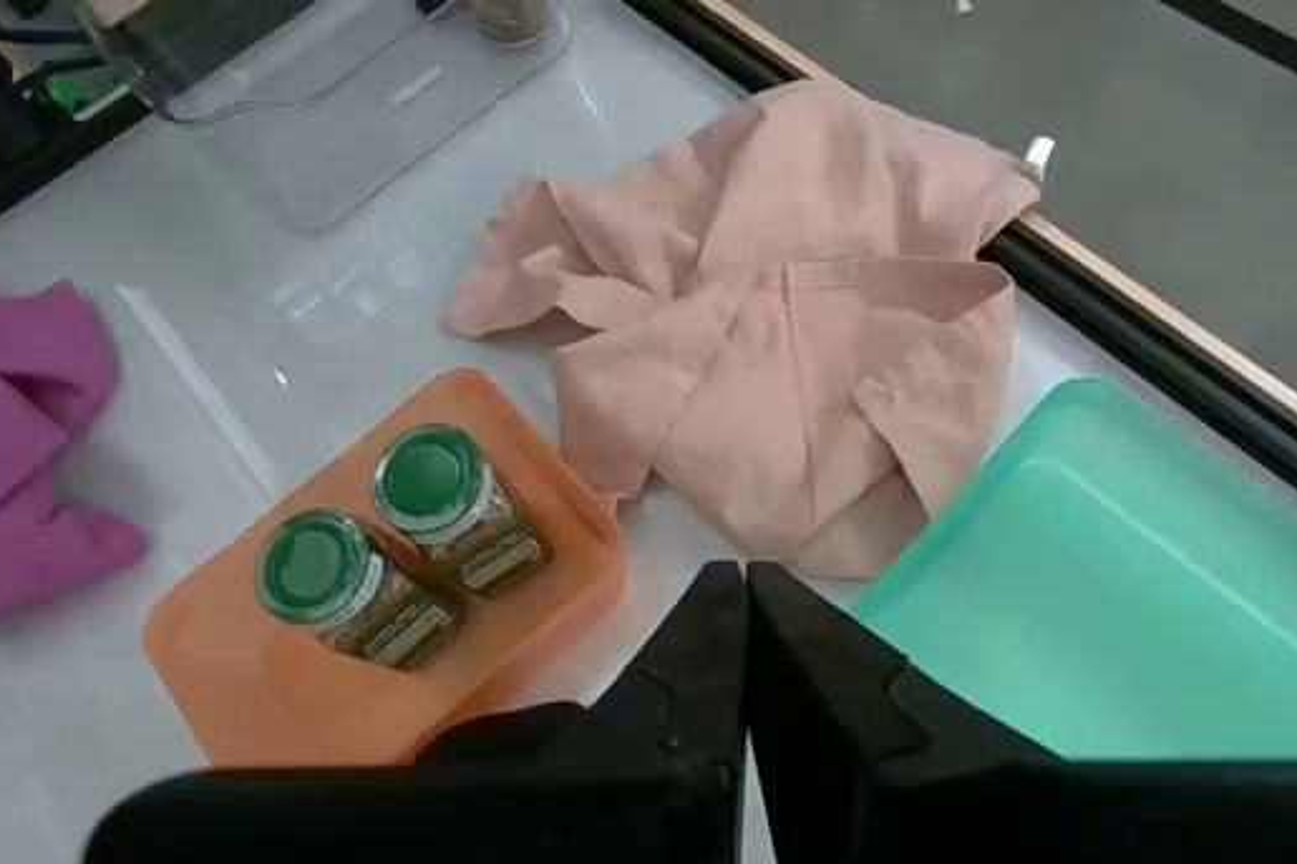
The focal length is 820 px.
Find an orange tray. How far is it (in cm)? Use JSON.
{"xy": [285, 704], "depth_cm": 38.3}
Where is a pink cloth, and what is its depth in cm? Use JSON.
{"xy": [784, 379], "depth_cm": 41.0}
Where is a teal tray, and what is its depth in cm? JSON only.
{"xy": [1129, 600], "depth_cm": 36.6}
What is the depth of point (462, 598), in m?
0.395
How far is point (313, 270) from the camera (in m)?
0.499
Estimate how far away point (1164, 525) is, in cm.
36.5
